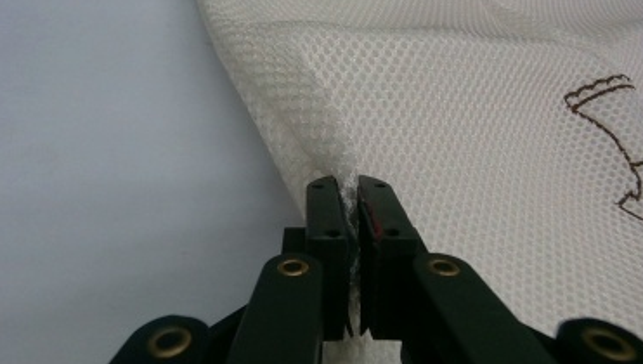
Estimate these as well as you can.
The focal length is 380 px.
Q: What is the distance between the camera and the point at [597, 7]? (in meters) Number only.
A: 0.262
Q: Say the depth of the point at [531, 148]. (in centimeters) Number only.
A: 17.8
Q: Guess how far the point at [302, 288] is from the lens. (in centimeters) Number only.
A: 6.5
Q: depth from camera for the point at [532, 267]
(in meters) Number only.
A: 0.140
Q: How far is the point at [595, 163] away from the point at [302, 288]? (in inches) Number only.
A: 7.0
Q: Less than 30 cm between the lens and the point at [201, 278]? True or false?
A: True
